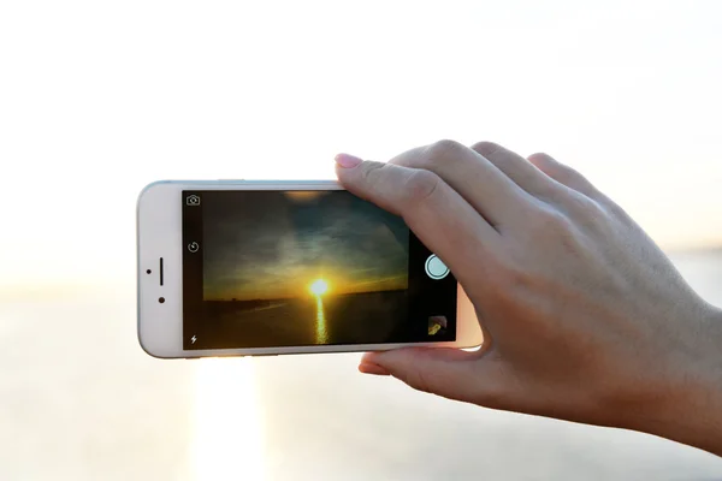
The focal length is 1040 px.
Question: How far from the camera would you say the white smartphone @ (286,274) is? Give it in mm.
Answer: 398 mm

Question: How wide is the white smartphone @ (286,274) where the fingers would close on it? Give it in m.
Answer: 0.066 m

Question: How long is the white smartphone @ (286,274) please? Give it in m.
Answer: 0.127 m

